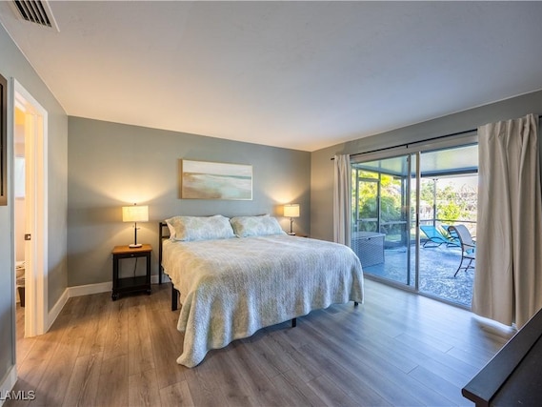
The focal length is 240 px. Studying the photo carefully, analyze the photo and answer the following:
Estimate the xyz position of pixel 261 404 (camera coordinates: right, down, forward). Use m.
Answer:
(-0.06, 1.28, 1.50)

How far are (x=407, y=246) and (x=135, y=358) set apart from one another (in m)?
3.56

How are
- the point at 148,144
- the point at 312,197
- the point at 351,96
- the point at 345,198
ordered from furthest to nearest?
the point at 312,197, the point at 345,198, the point at 148,144, the point at 351,96

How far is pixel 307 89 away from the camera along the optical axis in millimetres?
2352

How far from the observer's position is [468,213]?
528 cm

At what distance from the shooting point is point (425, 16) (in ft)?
4.66

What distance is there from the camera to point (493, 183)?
2523 millimetres

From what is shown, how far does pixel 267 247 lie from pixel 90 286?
8.33 feet

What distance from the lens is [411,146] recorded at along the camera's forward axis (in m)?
3.33

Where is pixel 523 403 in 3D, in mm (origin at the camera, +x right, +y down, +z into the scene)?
(657, 521, 607)

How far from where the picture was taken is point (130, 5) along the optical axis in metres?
1.38

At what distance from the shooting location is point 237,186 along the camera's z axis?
14.0 feet

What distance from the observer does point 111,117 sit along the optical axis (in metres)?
3.25

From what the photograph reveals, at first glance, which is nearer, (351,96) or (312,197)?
(351,96)

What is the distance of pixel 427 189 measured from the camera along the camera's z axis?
4929mm

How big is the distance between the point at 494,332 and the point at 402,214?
5.55 feet

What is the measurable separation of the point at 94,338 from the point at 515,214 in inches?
168

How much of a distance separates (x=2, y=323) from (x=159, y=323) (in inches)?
47.3

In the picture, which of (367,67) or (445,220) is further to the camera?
(445,220)

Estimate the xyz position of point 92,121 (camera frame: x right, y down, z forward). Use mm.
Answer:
(-2448, -1127, 3294)

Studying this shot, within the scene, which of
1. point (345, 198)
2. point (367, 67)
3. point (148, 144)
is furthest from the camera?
point (345, 198)

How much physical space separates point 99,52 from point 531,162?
13.0 ft
